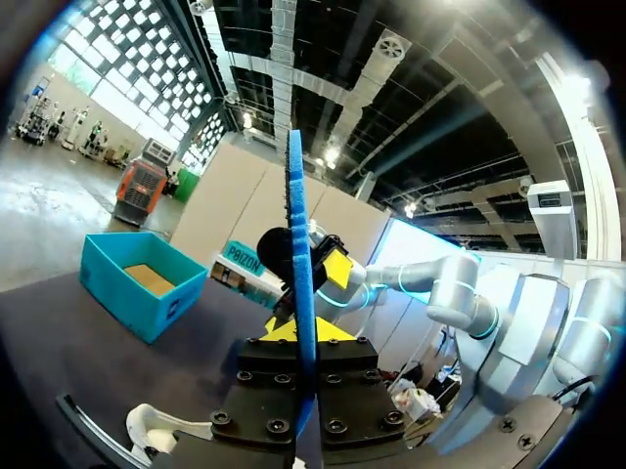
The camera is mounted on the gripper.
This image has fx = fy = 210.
Which is at a greater distance from the camera, point <378, 313> or point <479, 234>?

Point <479, 234>

What's the distance to point <348, 135> from the camera position in centimetres? Roughly is fine.

549cm

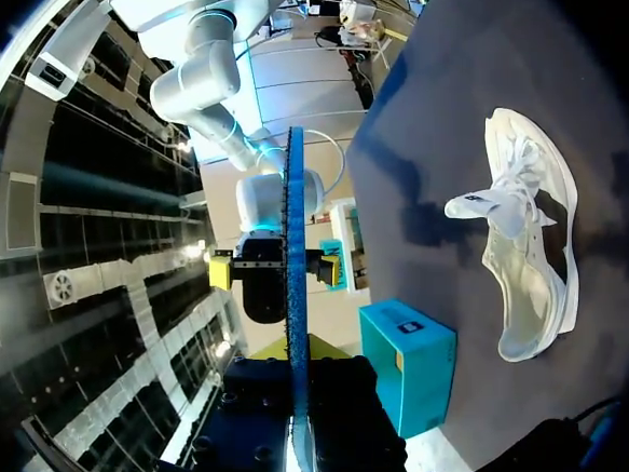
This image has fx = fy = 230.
Which is at a greater distance from the camera, point <388, 224> or point <313, 232>?

Point <313, 232>

What's the distance to point <310, 150> from the camera position in centimetres? Roughly is fine.

215cm

